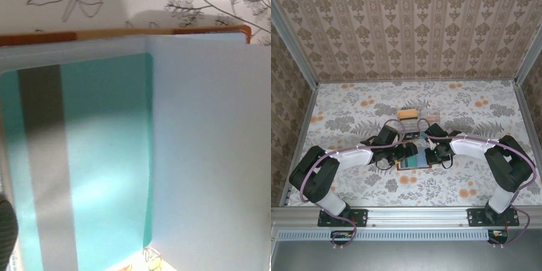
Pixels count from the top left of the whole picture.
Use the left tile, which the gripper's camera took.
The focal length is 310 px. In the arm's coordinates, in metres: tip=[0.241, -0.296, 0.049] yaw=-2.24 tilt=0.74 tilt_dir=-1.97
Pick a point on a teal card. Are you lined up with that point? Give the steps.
Teal card: at (107, 162)
Going straight down, the gripper lands at: (96, 178)
Error right in the image ≈ 0.005 m
Error up in the image ≈ 0.004 m
Image right, in the arm's axes = (cos(yaw), sin(yaw)) = (cos(-2.24), sin(-2.24)) = (-0.620, -0.784)
Image up, in the arm's axes = (-sin(yaw), cos(yaw)) = (0.784, -0.620)
Move = error right × image right + error up × image up = 0.005 × (-0.620, -0.784) + 0.004 × (0.784, -0.620) = (0.000, -0.006) m
Target = tip + move = (0.241, -0.296) + (0.000, -0.006) = (0.241, -0.302) m
Distance to move = √(0.000² + (-0.006)²) = 0.006 m
Lined up (within 0.02 m)? 0.006 < 0.02, so yes
